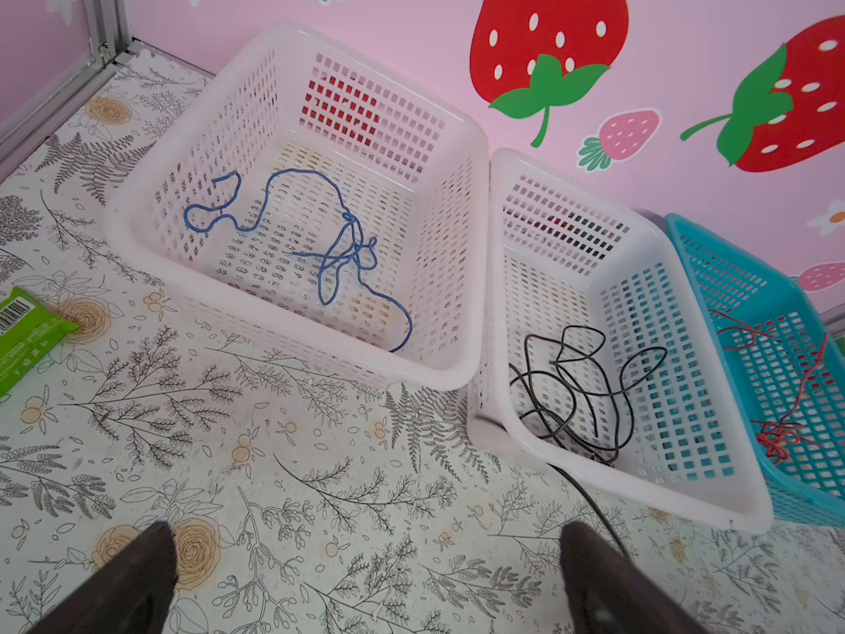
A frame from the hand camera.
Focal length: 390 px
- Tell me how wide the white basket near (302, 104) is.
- 0.265 m
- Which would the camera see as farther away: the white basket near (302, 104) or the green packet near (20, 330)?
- The white basket
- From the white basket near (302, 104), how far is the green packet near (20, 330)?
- 0.357 m
